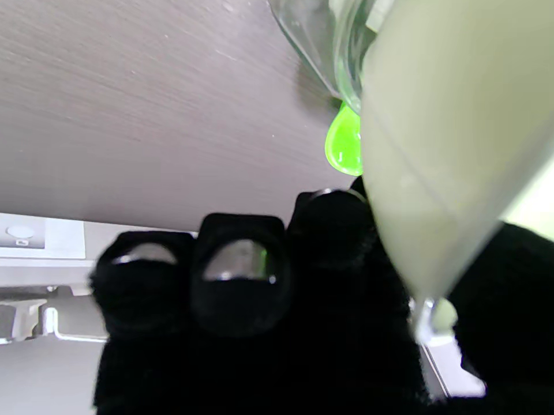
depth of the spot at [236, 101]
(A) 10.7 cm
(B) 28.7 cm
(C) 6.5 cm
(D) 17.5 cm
B
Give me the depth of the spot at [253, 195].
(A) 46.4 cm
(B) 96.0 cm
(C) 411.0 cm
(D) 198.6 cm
A
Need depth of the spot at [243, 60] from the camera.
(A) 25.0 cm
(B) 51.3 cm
A
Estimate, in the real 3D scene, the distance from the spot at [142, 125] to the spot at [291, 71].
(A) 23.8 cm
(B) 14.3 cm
B
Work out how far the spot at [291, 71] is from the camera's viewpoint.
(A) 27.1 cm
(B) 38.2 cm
A
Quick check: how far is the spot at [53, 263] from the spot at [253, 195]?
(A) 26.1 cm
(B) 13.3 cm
A
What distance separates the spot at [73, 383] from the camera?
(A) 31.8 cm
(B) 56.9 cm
A
